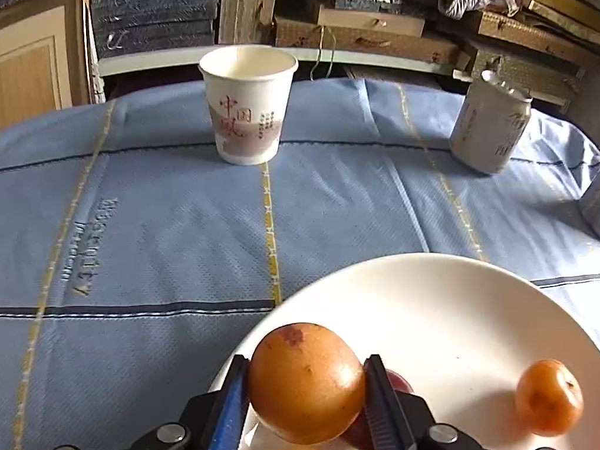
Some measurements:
If the robot must leave behind whichever item appears nearer the bottom of the photo, which of the paper cup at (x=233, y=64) or the round orange-yellow fruit at (x=305, y=378) does it take? -> the paper cup
If the picture loses rows of pixels from its top, does the round orange-yellow fruit at (x=305, y=378) outlast the paper cup? -> yes
